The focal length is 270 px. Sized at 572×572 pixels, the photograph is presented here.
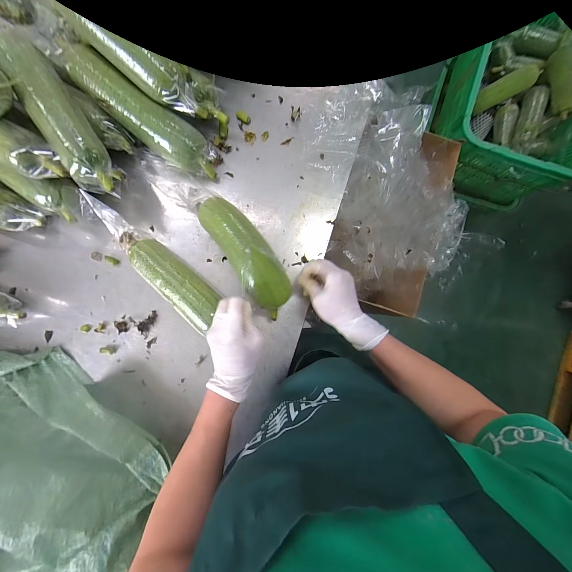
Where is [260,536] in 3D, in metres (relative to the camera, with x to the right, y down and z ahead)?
(-0.018, 0.175, 0.185)

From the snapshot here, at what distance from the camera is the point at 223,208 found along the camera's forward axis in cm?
41.1

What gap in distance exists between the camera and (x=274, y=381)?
450 millimetres

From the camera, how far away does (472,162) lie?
2.691 ft

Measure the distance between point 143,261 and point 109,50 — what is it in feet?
0.924

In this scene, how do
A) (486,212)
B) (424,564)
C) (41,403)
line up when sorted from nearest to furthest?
(424,564), (41,403), (486,212)

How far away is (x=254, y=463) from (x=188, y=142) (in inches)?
17.29

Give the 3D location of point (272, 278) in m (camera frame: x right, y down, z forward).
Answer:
(-0.019, -0.011, 0.386)

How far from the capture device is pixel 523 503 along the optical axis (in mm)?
167

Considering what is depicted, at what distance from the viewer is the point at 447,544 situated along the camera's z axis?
15.4 cm

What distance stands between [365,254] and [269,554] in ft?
2.043

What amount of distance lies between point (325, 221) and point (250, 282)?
7.35 inches

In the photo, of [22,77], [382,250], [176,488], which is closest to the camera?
[176,488]

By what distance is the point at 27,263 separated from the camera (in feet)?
1.545

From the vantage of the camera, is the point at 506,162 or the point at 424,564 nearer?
the point at 424,564

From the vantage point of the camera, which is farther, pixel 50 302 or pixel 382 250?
pixel 382 250

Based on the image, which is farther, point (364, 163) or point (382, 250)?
point (382, 250)

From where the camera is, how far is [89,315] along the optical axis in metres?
0.457

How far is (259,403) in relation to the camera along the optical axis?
0.451 metres

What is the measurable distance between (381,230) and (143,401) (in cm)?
66.3

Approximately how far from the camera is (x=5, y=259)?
1.538 feet

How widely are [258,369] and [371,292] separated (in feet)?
1.854

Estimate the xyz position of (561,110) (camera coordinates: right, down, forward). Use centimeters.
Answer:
(81.8, -52.1, 78.7)
